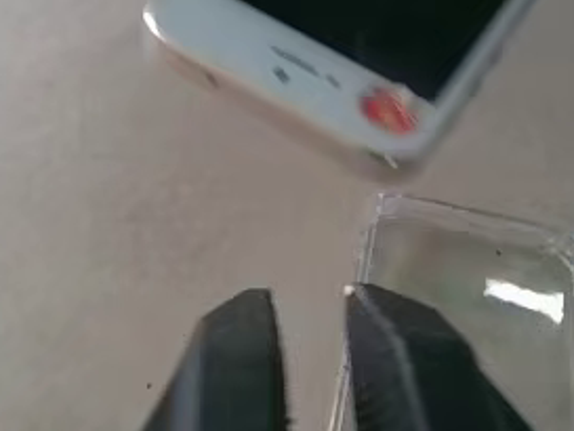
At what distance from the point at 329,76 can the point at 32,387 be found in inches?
3.85

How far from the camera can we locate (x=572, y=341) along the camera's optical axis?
0.209 metres

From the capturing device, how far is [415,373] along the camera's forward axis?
7.5 cm

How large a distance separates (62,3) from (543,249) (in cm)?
17.1

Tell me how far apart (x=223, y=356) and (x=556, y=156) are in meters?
0.199

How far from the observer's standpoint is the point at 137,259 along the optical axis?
211 mm

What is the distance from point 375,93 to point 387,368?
0.253 ft

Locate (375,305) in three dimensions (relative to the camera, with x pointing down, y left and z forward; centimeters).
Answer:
(1.0, -1.0, 9.5)

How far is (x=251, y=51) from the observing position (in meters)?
0.149

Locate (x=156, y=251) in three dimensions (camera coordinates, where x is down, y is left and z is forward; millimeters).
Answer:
(9, 34, 213)

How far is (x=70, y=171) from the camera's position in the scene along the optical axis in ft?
0.746

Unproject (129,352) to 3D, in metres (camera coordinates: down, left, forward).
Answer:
(0.032, 0.037, 0.193)

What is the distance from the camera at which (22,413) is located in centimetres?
18.0

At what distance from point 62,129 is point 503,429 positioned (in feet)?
0.630

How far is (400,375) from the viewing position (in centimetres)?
7.6

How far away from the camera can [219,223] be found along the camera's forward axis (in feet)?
0.727

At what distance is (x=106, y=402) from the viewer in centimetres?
18.4
